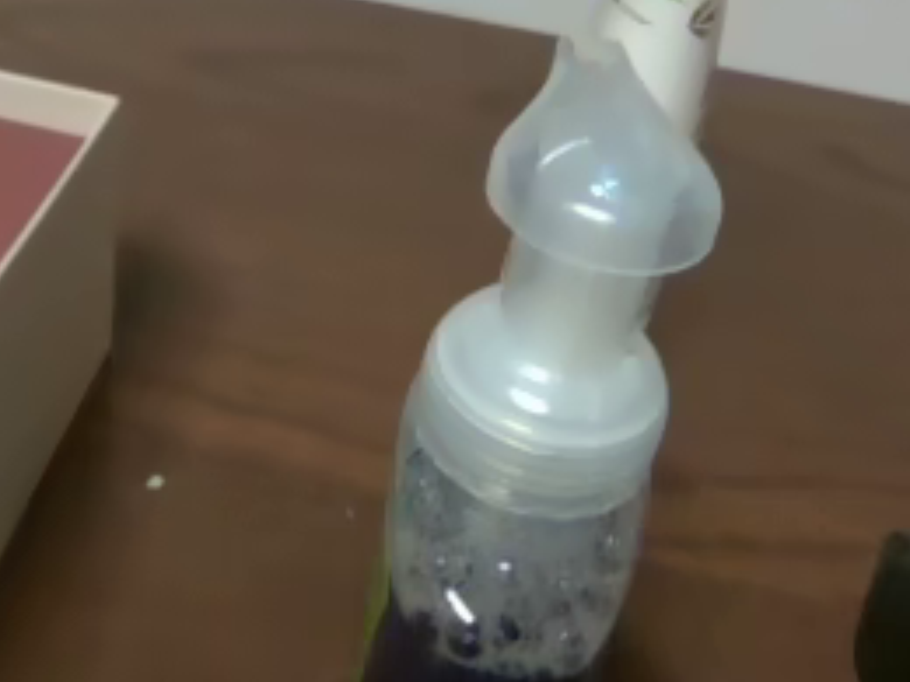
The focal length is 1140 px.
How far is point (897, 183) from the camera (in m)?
0.518
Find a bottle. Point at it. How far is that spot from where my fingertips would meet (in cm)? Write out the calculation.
Where the fingertips would meet: pixel (294, 618), depth ≈ 9.5 cm
Bottle: pixel (537, 396), depth ≈ 17.1 cm
Forward = object depth − fingertip depth = 17.1 − 9.5 = 7.6 cm
Right of the fingertips ≈ 3.6 cm
Down from the fingertips ≈ -0.5 cm
Total distance = √(forward² + right² + down²) = √(7.6² + 3.6² + (-0.5)²) = 8.4 cm
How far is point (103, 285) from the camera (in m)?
0.340
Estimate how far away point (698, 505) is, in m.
0.340
